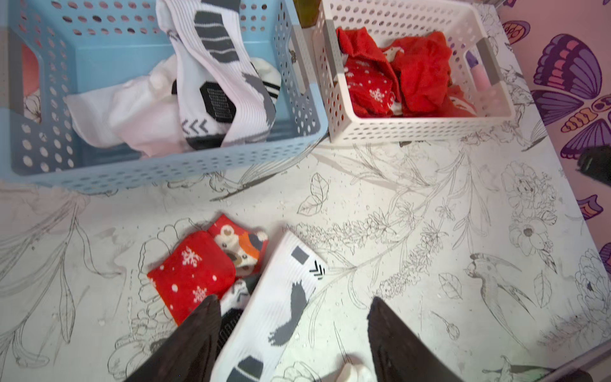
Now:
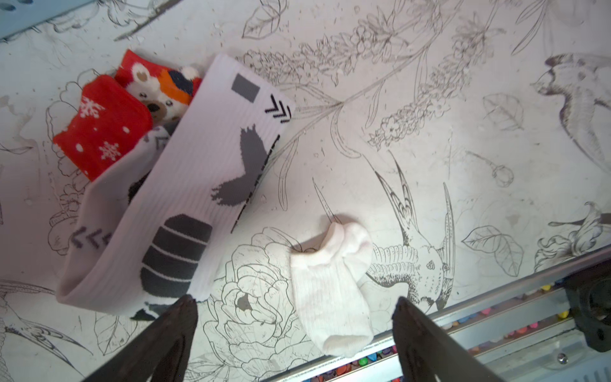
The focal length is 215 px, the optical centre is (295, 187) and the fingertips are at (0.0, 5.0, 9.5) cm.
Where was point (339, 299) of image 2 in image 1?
out of view
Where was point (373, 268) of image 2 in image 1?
out of view
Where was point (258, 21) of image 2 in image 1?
[308, 204]
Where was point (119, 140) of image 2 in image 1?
[208, 286]
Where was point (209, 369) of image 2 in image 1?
out of view
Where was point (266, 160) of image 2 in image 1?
[305, 307]
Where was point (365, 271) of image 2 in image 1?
out of view
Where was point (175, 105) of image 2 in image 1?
[248, 258]
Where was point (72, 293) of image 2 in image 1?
out of view
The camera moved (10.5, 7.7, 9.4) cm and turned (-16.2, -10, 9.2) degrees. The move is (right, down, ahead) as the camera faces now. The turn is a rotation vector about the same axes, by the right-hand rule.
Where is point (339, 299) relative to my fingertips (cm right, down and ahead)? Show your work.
In image 1: out of view, so can't triangulate
Estimated depth ≈ 19.0 cm
Right of the camera ≈ 3.9 cm
Down from the camera ≈ 9.4 cm
From the fingertips = (right, down, depth) − fingertips = (3.9, 9.4, 19.0) − (0.0, 5.0, 9.5) = (3.9, 4.4, 9.5) cm
Between the fingers? no
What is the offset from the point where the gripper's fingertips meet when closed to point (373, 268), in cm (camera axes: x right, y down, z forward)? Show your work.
In image 1: out of view, so can't triangulate
Estimated depth ≈ 21.1 cm
Right of the camera ≈ 7.7 cm
Down from the camera ≈ 7.5 cm
From the fingertips = (right, down, depth) − fingertips = (7.7, 7.5, 21.1) − (0.0, 5.0, 9.5) = (7.7, 2.5, 11.6) cm
Between the fingers? no
